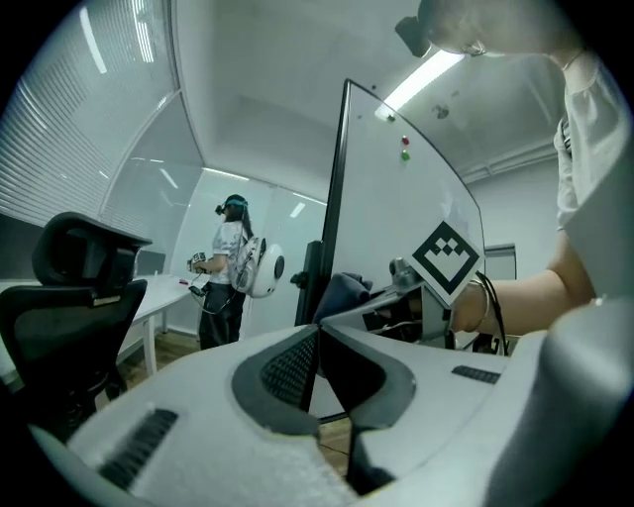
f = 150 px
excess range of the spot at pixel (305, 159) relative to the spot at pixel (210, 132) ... 82cm
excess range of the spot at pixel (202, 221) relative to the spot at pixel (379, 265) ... 146cm
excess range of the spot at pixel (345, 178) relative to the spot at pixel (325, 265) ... 4cm
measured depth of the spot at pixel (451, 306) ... 11cm
